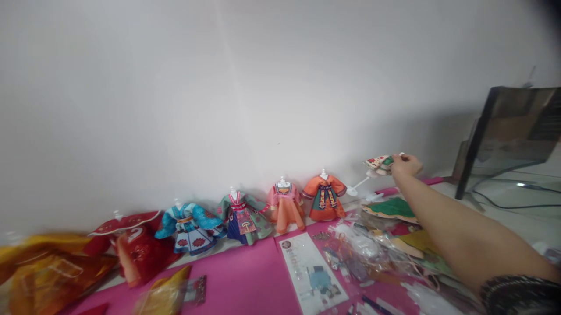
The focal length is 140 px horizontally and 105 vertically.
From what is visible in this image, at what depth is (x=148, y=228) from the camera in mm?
379

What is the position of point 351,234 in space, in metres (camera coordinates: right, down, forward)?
(0.204, 0.309, 0.423)

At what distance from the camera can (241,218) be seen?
1.386 ft

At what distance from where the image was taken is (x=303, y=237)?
1.496 ft

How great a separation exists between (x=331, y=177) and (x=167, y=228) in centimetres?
53.8

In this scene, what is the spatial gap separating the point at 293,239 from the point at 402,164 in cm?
45.3

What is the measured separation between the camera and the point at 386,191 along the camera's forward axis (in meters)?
0.659

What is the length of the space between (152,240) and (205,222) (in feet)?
0.533

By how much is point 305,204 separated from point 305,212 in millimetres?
43

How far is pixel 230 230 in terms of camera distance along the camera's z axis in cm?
45.2

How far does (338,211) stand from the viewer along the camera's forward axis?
514 millimetres

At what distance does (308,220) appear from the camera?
0.549 metres

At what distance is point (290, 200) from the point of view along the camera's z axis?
0.462 meters

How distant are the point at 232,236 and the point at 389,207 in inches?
22.68

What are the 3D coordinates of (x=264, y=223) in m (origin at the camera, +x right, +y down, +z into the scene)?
(-0.070, 0.282, 0.456)

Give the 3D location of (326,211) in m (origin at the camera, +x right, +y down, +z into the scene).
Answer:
(0.153, 0.256, 0.508)

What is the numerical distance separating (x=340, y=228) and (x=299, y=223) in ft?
0.448

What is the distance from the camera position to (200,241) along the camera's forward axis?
0.409 metres
